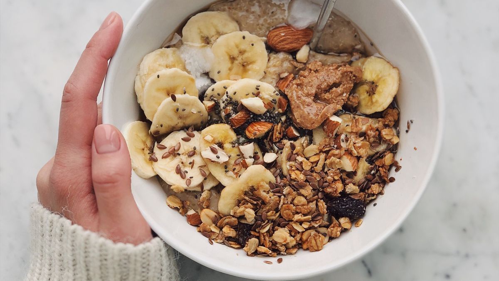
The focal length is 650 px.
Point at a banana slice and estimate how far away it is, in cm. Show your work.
Pixel: (224, 147)
Endpoints: (212, 125), (234, 181)
Apparent size = sqrt((234 - 212)^2 + (181 - 125)^2) = 60 px
Actual size: about 3.0 cm
Depth = focal length * actual size / apparent size = 650 * 3.0 / 60 = 32.5 cm
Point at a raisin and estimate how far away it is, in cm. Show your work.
Pixel: (346, 207)
Endpoints: (327, 206), (365, 209)
Apparent size = sqrt((365 - 327)^2 + (209 - 206)^2) = 38 px
Actual size: about 1.9 cm
Depth = focal length * actual size / apparent size = 650 * 1.9 / 38 = 32.5 cm
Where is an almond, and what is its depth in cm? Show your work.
Pixel: (288, 38)
Endpoints: (267, 40), (311, 36)
Apparent size = sqrt((311 - 267)^2 + (40 - 36)^2) = 44 px
Actual size: about 2.3 cm
Depth = focal length * actual size / apparent size = 650 * 2.3 / 44 = 34.0 cm
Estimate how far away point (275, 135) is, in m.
0.331
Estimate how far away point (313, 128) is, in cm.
33.3
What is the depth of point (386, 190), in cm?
33.1
